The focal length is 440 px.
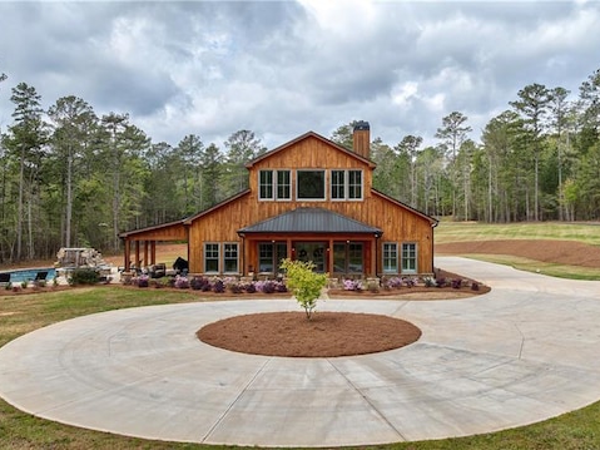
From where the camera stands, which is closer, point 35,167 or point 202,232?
point 202,232

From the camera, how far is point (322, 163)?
22.9 metres

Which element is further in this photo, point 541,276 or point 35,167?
point 35,167

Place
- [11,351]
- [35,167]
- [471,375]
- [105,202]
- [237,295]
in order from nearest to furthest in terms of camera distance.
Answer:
[471,375] < [11,351] < [237,295] < [35,167] < [105,202]

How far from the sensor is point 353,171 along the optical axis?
2285cm

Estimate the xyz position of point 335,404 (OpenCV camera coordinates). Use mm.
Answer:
(522, 2644, 6505)

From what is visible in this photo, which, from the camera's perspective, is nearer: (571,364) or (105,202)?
(571,364)

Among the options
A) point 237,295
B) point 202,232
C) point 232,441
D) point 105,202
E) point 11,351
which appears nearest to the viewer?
point 232,441

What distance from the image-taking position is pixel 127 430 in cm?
569

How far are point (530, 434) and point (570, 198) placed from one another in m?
63.6

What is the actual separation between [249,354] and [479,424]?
496cm

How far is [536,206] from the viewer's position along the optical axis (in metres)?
61.8

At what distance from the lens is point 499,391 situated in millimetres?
6913

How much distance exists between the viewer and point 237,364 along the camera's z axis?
8.60 meters

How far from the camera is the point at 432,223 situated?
73.4 feet

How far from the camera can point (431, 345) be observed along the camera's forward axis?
988cm

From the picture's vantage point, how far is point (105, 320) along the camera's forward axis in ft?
43.6

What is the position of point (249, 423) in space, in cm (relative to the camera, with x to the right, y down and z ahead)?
(-66, 263, 590)

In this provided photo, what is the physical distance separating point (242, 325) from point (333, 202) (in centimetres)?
1209

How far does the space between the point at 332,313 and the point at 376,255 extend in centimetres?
926

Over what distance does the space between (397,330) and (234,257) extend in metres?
12.9

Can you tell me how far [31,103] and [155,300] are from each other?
34.8 m

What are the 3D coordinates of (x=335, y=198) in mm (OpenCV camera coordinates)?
(1843, -1372, 22948)
